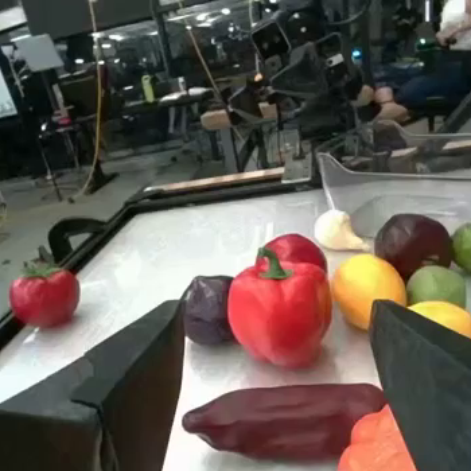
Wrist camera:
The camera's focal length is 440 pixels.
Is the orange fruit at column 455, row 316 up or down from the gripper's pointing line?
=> Down.
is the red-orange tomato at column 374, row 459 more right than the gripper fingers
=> Yes.
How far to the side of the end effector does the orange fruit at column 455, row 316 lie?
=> Right by 14.2 centimeters.
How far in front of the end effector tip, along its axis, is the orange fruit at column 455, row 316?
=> About 17.3 centimeters.
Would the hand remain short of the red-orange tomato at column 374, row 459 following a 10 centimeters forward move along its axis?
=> No.
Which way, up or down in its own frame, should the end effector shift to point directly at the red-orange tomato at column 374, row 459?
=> Down.
